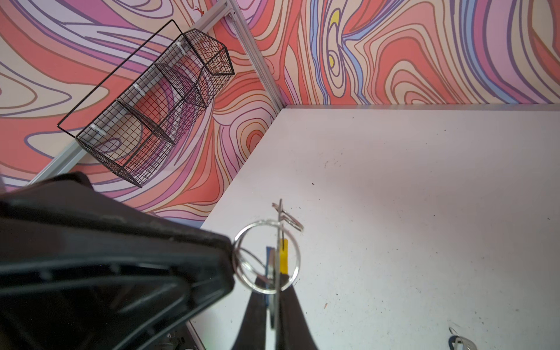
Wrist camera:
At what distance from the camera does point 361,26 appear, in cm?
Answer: 47.8
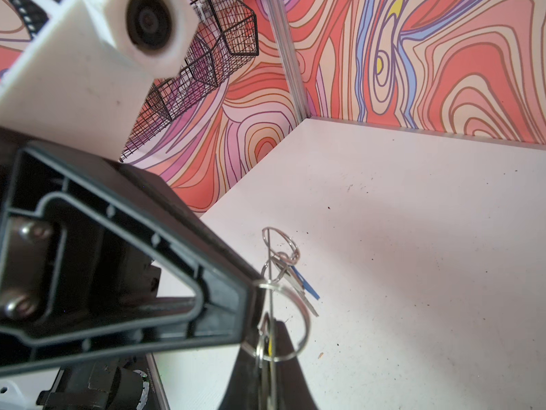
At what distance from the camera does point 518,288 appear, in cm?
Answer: 30.9
